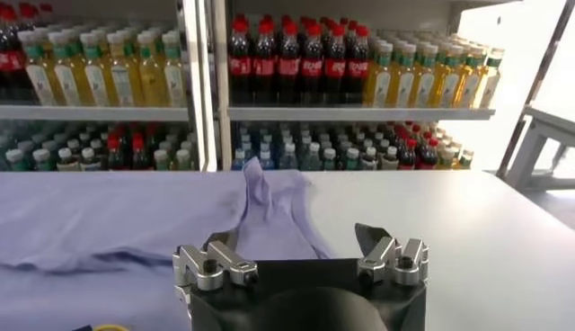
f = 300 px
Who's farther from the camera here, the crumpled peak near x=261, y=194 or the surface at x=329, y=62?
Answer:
the surface at x=329, y=62
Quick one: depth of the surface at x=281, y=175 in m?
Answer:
about 0.412 meters
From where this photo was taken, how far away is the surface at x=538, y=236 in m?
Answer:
about 0.328 meters
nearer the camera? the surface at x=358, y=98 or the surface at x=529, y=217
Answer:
the surface at x=529, y=217
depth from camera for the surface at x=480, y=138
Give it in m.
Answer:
about 1.262 meters
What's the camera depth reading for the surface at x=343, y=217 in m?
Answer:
about 0.340 meters
